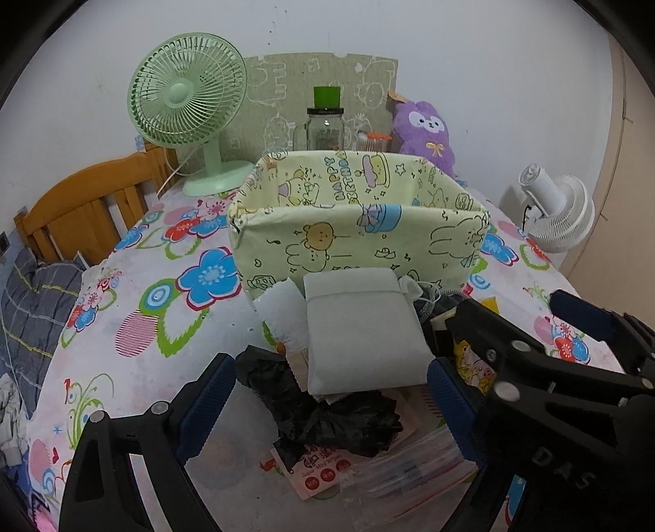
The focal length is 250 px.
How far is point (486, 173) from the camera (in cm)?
63.0
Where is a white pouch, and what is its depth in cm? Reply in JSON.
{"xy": [367, 342], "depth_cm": 13.1}
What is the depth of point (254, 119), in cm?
48.8
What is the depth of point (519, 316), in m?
0.211
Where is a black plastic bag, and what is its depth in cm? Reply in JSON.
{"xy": [362, 423], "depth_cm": 11.1}
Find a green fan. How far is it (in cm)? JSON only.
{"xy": [192, 100], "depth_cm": 26.6}
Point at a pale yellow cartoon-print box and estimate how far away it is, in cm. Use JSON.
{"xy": [308, 211], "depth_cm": 14.9}
